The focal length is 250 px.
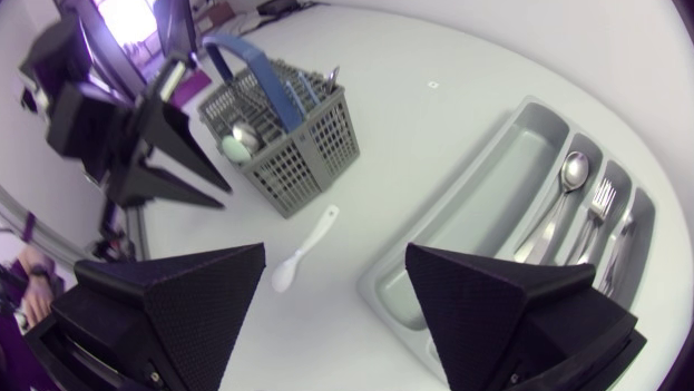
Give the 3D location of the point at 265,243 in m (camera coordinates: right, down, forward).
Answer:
(-0.109, 0.065, 0.326)

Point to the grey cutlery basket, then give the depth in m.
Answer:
(316, 143), 0.283 m

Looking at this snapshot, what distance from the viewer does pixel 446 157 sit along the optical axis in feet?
1.080

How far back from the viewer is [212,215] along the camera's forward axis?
376 millimetres

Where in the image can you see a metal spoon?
(570, 176)

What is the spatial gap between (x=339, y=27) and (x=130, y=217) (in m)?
0.760

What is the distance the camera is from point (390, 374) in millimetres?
211

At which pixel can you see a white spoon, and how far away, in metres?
[305, 247], 0.310 metres

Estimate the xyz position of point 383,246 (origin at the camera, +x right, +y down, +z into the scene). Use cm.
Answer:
(4.3, 5.9, 28.8)

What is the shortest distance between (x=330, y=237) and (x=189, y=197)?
190 millimetres

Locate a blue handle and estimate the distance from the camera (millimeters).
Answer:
(261, 79), 195 millimeters

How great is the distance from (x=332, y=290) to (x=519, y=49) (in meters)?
0.640

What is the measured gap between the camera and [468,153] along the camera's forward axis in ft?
1.064

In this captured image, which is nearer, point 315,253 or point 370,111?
point 315,253

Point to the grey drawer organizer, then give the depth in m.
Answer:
(465,220), 0.277 m

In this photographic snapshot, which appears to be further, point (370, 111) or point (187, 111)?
point (187, 111)

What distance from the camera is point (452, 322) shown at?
2.61 inches

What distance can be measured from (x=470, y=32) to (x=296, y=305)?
2.319ft

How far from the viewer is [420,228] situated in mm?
244

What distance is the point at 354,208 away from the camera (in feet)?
1.058

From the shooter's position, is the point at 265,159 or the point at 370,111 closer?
the point at 265,159

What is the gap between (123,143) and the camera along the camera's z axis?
0.126m
